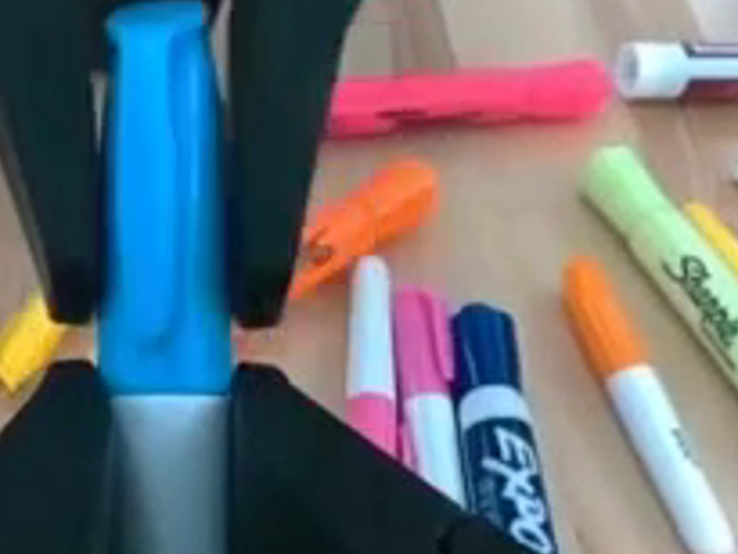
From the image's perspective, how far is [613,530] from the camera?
30.0 cm

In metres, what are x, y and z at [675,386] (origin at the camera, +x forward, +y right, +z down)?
(0.333, 0.076, 0.028)

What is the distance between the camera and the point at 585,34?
433 millimetres

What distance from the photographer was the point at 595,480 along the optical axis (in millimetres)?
309

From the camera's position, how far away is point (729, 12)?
45.5 cm

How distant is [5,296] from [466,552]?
0.839 feet

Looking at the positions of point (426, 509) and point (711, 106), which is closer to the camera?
point (426, 509)

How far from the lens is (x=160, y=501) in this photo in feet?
0.318

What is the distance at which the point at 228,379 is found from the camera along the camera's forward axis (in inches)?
4.01

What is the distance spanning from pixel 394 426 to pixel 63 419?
207 mm

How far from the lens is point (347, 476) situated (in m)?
0.084

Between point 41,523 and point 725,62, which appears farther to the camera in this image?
point 725,62

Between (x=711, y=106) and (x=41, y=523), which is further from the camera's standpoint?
(x=711, y=106)

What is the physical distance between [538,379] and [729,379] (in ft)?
0.165

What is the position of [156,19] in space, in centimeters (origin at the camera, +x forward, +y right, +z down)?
(10.6, -1.9, -2.4)

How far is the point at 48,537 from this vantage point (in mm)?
69

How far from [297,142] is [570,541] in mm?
212

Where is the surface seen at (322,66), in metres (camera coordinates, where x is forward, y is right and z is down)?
(0.106, -0.004, -0.019)

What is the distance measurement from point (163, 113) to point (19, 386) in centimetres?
20.5

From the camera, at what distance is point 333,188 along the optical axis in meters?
0.359
